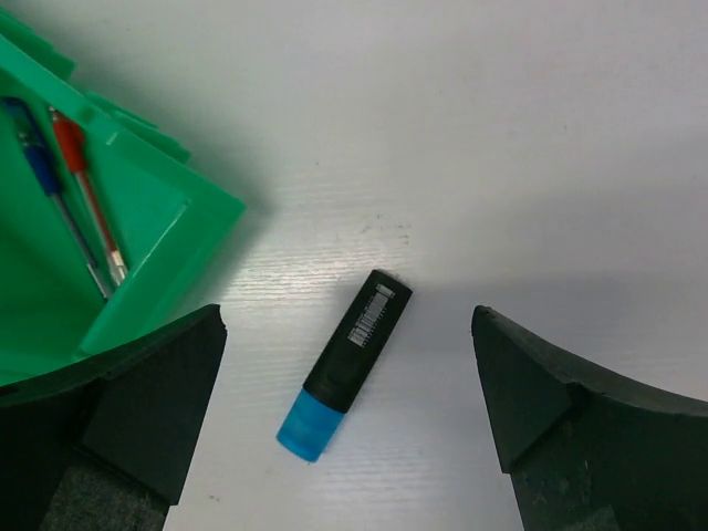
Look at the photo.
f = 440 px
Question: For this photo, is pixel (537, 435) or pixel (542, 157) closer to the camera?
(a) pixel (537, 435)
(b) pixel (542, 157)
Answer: a

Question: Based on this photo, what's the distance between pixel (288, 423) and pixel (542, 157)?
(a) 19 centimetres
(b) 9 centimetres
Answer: a

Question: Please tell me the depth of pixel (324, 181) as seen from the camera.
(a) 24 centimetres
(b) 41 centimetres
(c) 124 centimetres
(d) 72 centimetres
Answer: a

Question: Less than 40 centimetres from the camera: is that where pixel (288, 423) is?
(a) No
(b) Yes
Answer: b

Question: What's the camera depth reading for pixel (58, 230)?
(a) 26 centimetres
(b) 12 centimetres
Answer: a

